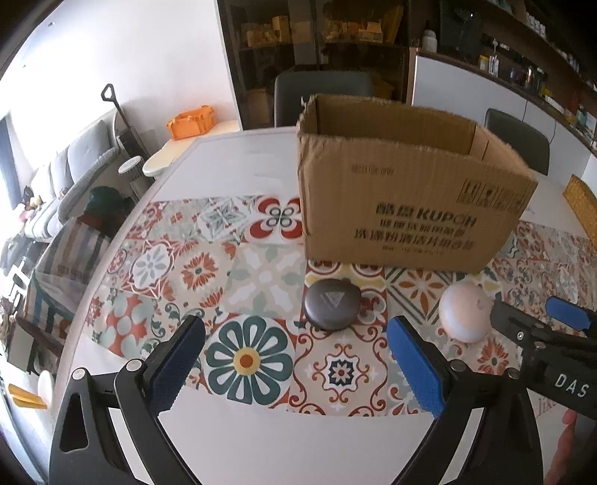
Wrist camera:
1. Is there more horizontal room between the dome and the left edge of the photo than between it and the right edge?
yes
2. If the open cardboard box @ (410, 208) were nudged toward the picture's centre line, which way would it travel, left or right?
left
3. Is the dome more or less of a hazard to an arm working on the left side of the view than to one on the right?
less
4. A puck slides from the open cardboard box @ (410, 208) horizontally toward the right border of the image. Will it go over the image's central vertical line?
no
